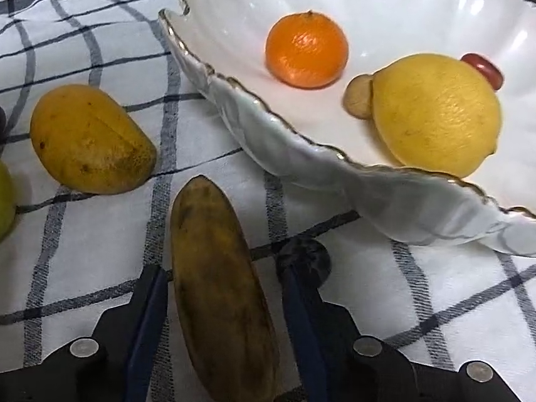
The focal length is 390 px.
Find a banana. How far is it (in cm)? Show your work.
Pixel: (223, 305)
Endpoints: (181, 330), (267, 304)
Size in the image = √((267 − 181)² + (330 − 304)²) = 90 px
True size ≈ 2.9 cm
Depth = focal length × true size / size in the image = 390 × 2.9 / 90 = 12.6 cm
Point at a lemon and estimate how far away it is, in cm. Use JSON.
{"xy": [437, 115], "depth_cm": 13.6}
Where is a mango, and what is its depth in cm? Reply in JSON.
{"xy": [90, 139], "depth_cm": 16.6}
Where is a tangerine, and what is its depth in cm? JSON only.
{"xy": [306, 49], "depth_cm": 19.6}
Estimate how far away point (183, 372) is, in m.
0.124
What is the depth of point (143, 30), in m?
0.292
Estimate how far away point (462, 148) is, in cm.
13.4
